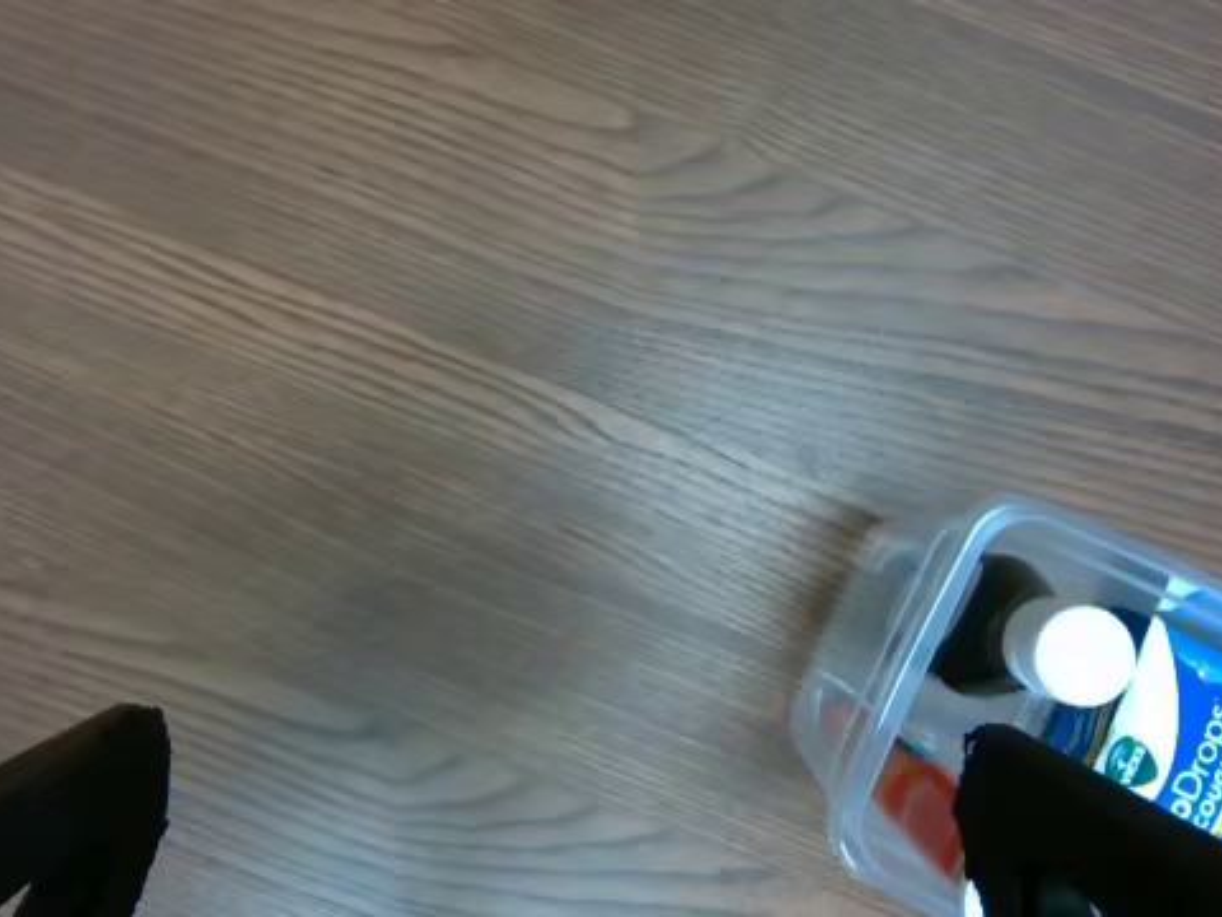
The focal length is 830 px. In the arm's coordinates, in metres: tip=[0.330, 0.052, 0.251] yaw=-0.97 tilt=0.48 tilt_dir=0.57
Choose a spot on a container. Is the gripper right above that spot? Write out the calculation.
Container: at (871, 714)
Spot straight below the gripper: (545, 551)
Error right in the picture ≈ 0.106 m
Error up in the picture ≈ -0.044 m
Picture right, in the arm's axes = (cos(yaw), sin(yaw)) = (cos(-0.97), sin(-0.97)) = (0.565, -0.825)
Picture up, in the arm's axes = (-sin(yaw), cos(yaw)) = (0.825, 0.565)
Move = error right × picture right + error up × picture up = 0.106 × (0.565, -0.825) + (-0.044) × (0.825, 0.565) = (0.024, -0.112) m
Target = tip + move = (0.330, 0.052) + (0.024, -0.112) = (0.354, -0.060) m
Length of the move = √(0.024² + (-0.112)²) = 0.115 m
Lined up (within 0.02 m)? 0.115 ≥ 0.02, so no
